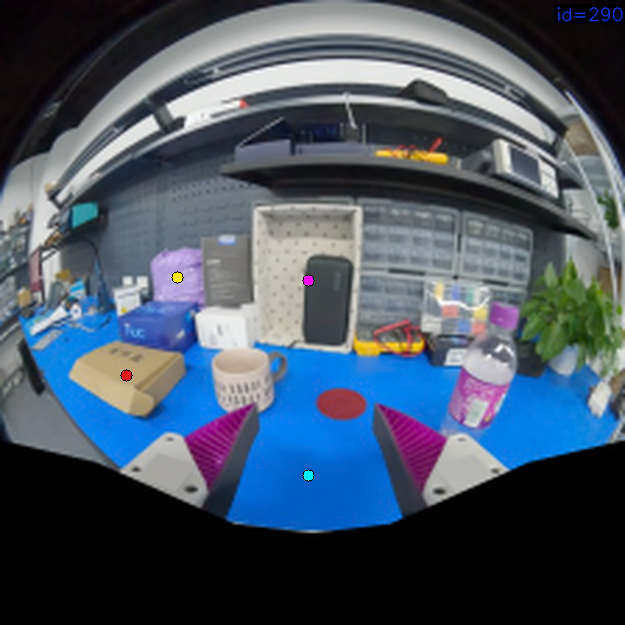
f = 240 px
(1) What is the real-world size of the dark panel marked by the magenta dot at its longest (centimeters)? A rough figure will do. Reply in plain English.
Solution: close to 21 cm
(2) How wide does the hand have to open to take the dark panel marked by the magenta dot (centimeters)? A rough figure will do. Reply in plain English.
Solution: 10 cm
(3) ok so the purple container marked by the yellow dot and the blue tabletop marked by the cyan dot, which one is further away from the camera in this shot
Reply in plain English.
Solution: The purple container is farther.
